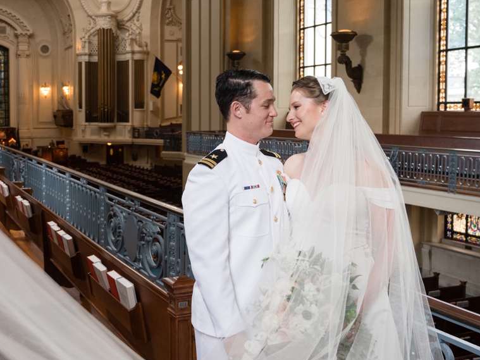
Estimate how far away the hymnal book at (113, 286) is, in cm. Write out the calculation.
Edge pixels: (114, 270), (114, 297)
Real span ≈ 18.7 cm
Span in the image = 297 - 270 = 27 px
Focal length ≈ 570 px
Distance from the camera = focal length × real span / span in the image = 570 × 18.7 / 27 = 394.8 cm
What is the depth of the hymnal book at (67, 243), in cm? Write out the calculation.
Edge pixels: (63, 230), (69, 256)
Real span ≈ 22.7 cm
Span in the image = √((69 - 63)² + (256 - 230)²) = 27 px
Distance from the camera = focal length × real span / span in the image = 570 × 22.7 / 27 = 479.2 cm
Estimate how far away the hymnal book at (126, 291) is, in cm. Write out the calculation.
Edge pixels: (121, 276), (129, 310)
Real span ≈ 21.5 cm
Span in the image = √((129 - 121)² + (310 - 276)²) = 35 px
Distance from the camera = focal length × real span / span in the image = 570 × 21.5 / 35 = 350.1 cm
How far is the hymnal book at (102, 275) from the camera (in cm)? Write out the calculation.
Edge pixels: (98, 261), (106, 290)
Real span ≈ 21.7 cm
Span in the image = √((106 - 98)² + (290 - 261)²) = 30 px
Distance from the camera = focal length × real span / span in the image = 570 × 21.7 / 30 = 412.3 cm
